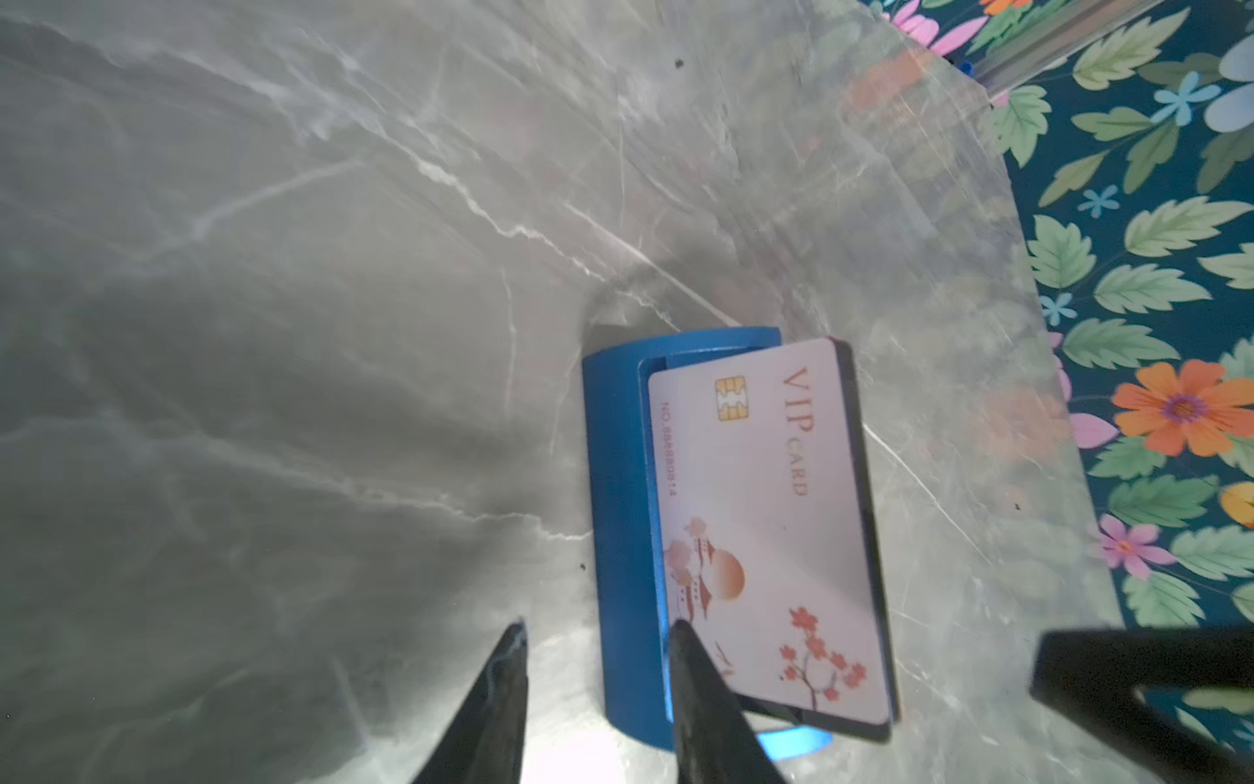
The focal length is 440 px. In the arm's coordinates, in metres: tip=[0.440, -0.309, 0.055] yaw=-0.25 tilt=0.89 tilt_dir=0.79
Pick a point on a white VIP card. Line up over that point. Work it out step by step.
White VIP card: at (765, 529)
Spot straight below the gripper: (542, 613)
Error right in the image ≈ 0.040 m
Error up in the image ≈ 0.022 m
Image right, in the arm's axes = (cos(yaw), sin(yaw)) = (cos(-0.25), sin(-0.25)) = (0.969, -0.247)
Image up, in the arm's axes = (-sin(yaw), cos(yaw)) = (0.247, 0.969)
Move = error right × image right + error up × image up = 0.040 × (0.969, -0.247) + 0.022 × (0.247, 0.969) = (0.044, 0.011) m
Target = tip + move = (0.440, -0.309) + (0.044, 0.011) = (0.484, -0.298) m
Length of the move = √(0.044² + 0.011²) = 0.045 m
Lined up already (within 0.02 m)? 0.045 ≥ 0.02, so no
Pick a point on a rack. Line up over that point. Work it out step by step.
Rack: at (620, 529)
Spot straight below the gripper: (542, 613)
Error right in the image ≈ 0.017 m
Error up in the image ≈ 0.021 m
Image right, in the arm's axes = (cos(yaw), sin(yaw)) = (cos(-0.25), sin(-0.25)) = (0.969, -0.247)
Image up, in the arm's axes = (-sin(yaw), cos(yaw)) = (0.247, 0.969)
Move = error right × image right + error up × image up = 0.017 × (0.969, -0.247) + 0.021 × (0.247, 0.969) = (0.022, 0.016) m
Target = tip + move = (0.440, -0.309) + (0.022, 0.016) = (0.462, -0.293) m
Length of the move = √(0.022² + 0.016²) = 0.027 m
Lined up already (within 0.02 m)? 0.027 ≥ 0.02, so no
